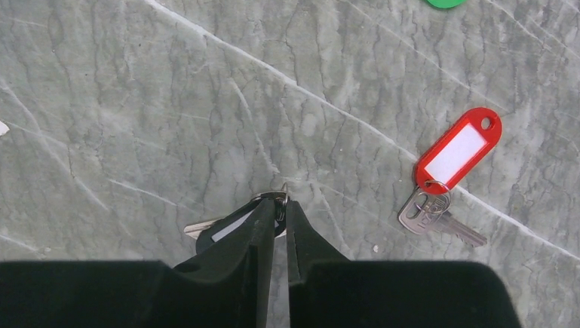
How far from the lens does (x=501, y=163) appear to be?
163 millimetres

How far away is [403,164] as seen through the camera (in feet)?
0.521

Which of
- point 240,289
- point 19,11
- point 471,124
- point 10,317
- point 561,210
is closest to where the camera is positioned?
point 10,317

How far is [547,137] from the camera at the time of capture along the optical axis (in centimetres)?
16.2

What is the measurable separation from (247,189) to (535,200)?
0.495 ft

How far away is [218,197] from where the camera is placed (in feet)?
0.508

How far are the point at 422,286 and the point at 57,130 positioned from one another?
160mm

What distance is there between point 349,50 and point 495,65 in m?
0.070

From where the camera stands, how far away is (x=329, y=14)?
13.8cm

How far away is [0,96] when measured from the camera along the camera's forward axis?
0.444 ft

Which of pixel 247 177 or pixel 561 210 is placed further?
pixel 561 210

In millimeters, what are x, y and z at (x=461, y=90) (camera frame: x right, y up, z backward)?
(80, 34, -151)

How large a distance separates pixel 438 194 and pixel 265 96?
3.77 inches

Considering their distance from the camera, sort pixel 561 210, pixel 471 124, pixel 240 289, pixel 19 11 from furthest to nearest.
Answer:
pixel 561 210 > pixel 471 124 > pixel 19 11 > pixel 240 289

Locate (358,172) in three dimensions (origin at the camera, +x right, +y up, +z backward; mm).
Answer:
(33, -4, -158)

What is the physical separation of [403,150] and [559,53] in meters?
0.084

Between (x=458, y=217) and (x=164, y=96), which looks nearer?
(x=164, y=96)

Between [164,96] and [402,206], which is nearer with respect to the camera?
[164,96]

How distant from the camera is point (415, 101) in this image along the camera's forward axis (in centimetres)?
15.1

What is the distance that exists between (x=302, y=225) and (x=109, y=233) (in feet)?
0.334

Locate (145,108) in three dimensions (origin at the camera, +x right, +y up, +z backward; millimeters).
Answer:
(-63, 24, -142)

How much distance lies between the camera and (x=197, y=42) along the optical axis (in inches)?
5.37

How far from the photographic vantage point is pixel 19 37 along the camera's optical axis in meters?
0.130
